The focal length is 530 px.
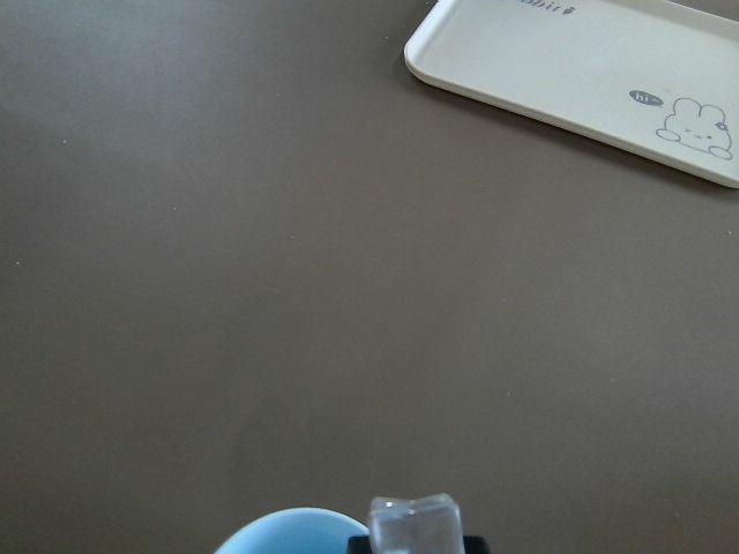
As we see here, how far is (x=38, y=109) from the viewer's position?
1.347 feet

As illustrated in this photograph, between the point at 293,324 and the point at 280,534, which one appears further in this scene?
the point at 293,324

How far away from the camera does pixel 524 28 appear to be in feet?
1.64

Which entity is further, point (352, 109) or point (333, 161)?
point (352, 109)

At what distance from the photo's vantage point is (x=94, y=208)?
36.1cm

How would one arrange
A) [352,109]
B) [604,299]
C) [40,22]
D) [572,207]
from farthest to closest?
[40,22] → [352,109] → [572,207] → [604,299]

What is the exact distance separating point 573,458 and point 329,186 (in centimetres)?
23.4

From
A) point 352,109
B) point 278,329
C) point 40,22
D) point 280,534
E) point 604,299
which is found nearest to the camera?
point 280,534

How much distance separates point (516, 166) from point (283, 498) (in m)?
0.28

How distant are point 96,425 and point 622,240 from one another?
34.7 centimetres

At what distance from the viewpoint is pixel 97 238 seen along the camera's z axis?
348mm

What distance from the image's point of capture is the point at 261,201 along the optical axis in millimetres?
372

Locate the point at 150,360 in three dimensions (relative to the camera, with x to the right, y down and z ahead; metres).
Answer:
(-0.125, 0.049, 0.303)

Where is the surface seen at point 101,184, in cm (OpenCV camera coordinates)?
(-18.8, -6.4, 37.3)

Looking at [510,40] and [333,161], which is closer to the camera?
[333,161]

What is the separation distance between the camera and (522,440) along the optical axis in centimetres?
28.9

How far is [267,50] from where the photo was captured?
0.46 meters

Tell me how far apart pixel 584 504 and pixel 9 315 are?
339 mm

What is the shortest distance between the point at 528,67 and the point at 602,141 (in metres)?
0.10

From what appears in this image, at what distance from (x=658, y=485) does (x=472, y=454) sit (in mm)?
99

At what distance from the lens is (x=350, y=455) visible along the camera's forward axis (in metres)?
0.28

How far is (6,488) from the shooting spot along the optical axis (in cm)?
26.2

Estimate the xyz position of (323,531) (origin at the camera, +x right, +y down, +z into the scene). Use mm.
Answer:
(-17, 91, 190)
